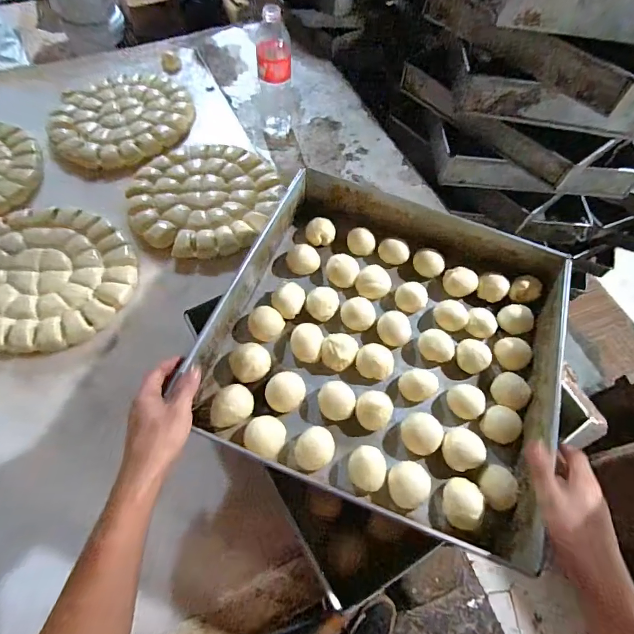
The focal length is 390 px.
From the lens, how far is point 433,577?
1.18 metres

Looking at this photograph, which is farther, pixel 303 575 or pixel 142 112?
pixel 142 112

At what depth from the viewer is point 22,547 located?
474mm

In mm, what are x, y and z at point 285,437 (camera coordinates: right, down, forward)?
(-37, 145, 470)

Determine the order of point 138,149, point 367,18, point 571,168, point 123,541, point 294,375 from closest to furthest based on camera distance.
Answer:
point 123,541 < point 294,375 < point 571,168 < point 138,149 < point 367,18

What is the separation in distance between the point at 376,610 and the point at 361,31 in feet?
6.38

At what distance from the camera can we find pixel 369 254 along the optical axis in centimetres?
60.8

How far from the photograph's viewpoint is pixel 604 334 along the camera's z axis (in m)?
1.58

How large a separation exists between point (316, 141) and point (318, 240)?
35.2 cm

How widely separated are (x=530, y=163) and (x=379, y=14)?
43.75 inches

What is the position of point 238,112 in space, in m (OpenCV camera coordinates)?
(-0.174, -0.454, 0.871)

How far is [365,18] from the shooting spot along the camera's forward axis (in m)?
1.43

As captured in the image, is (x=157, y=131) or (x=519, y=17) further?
(x=157, y=131)

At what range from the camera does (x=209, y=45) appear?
954 millimetres

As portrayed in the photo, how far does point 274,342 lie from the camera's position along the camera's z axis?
1.743ft

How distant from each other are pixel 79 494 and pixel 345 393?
1.253 feet

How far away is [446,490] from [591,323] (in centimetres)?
150.3

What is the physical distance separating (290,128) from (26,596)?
0.88 m

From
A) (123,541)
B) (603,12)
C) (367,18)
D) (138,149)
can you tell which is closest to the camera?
(123,541)

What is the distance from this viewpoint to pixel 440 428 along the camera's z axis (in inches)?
18.97

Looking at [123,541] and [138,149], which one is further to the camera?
[138,149]

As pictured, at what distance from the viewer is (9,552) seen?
465 millimetres

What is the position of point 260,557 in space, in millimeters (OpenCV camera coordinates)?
(-70, 296, 484)
